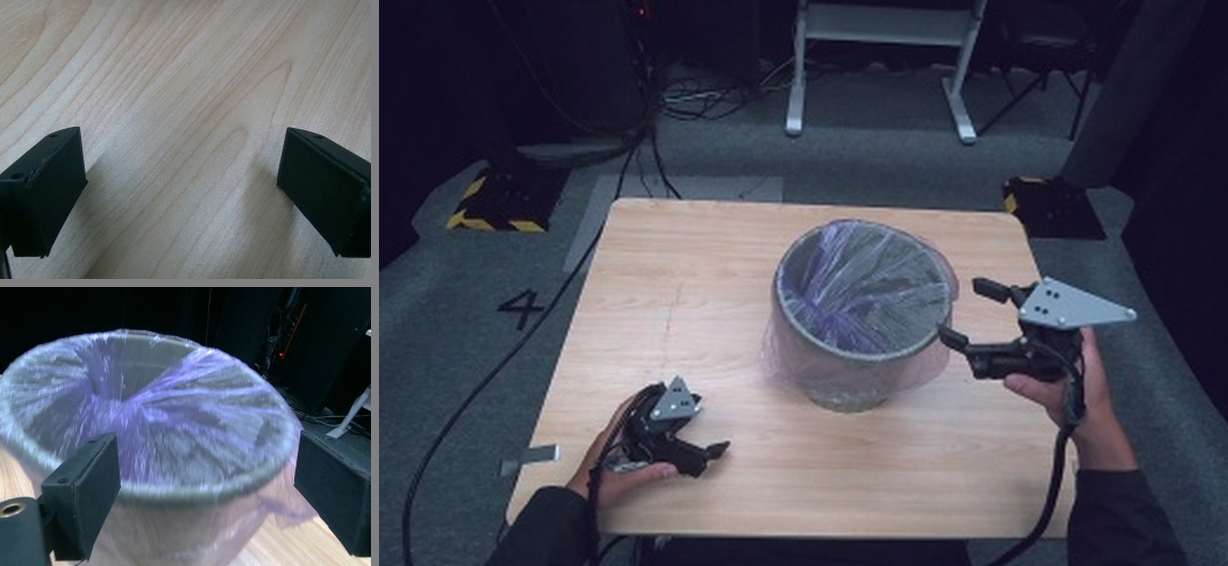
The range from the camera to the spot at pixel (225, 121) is 12 cm.
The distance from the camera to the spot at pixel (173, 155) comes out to 11 cm.
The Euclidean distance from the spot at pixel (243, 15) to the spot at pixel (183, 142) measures 9 cm.
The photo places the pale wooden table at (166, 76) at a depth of 12 cm.
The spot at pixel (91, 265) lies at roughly 9 cm from the camera.
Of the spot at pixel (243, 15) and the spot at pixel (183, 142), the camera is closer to the spot at pixel (183, 142).
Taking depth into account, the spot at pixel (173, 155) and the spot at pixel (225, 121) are 3 cm apart.
